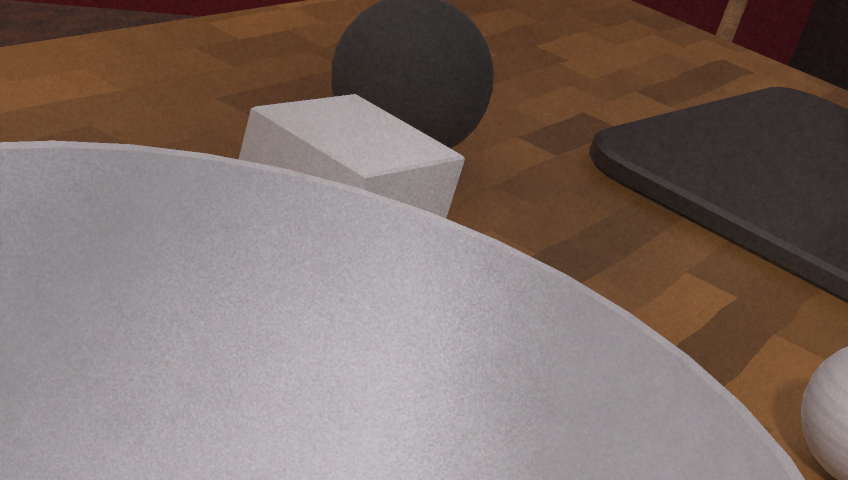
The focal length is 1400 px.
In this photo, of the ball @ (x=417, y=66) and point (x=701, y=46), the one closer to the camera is the ball @ (x=417, y=66).
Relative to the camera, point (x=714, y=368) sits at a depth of 41.5 centimetres.
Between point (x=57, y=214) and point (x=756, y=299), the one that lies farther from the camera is point (x=756, y=299).
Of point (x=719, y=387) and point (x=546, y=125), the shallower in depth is point (x=719, y=387).
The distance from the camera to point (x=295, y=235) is 30.0 centimetres.
